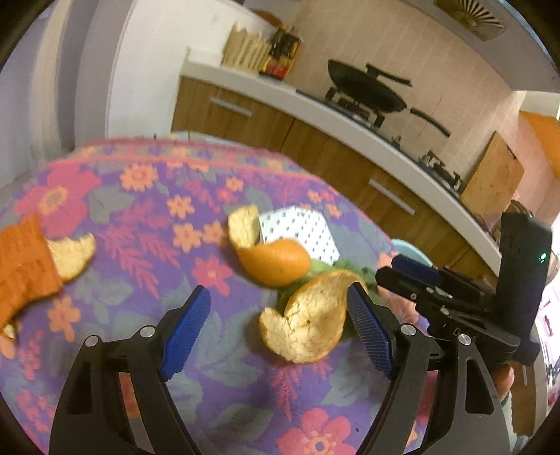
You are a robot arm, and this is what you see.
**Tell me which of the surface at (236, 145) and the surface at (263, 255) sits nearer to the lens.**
The surface at (263, 255).

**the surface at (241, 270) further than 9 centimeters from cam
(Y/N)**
Y.

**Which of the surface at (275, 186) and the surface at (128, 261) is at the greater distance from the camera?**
The surface at (275, 186).

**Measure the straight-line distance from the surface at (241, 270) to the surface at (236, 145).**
Approx. 25.2 centimeters.

